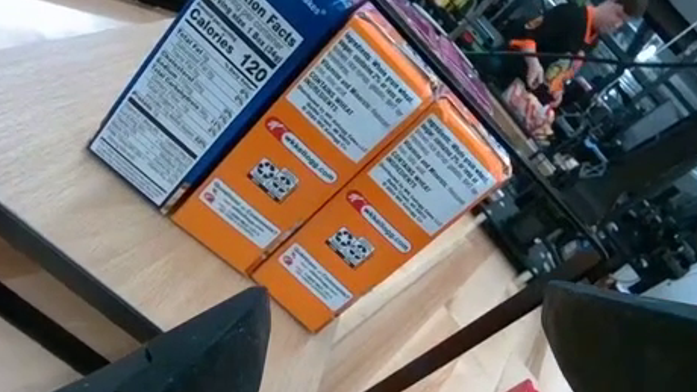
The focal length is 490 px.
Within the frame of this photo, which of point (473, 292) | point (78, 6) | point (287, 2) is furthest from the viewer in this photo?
point (473, 292)

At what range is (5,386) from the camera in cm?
17.4

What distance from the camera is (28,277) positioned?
205 millimetres

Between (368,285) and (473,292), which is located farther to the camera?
(473,292)

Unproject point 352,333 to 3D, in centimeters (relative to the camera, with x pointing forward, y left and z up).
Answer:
(35.6, -0.3, -10.1)

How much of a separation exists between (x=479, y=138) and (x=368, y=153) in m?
0.041

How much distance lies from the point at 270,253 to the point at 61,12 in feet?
0.881

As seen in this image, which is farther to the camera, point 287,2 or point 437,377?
point 437,377

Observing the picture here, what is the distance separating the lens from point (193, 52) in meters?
0.175

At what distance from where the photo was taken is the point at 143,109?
19.0 cm

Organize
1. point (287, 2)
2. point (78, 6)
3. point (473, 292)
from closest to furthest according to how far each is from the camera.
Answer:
point (287, 2)
point (78, 6)
point (473, 292)

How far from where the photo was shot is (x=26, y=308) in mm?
197

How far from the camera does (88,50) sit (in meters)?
0.251

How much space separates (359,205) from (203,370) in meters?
0.128

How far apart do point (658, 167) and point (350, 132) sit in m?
0.564

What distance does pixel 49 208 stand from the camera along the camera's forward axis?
0.179m

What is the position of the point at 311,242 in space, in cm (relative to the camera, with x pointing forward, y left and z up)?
(21.1, 1.6, -2.0)

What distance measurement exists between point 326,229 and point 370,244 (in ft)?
0.064

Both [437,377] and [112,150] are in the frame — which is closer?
[112,150]

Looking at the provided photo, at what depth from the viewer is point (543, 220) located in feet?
2.336

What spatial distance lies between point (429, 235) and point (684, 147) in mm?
534

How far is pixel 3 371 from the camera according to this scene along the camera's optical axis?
17.8cm

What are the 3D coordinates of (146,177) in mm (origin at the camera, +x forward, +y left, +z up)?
(205, 84, 7)
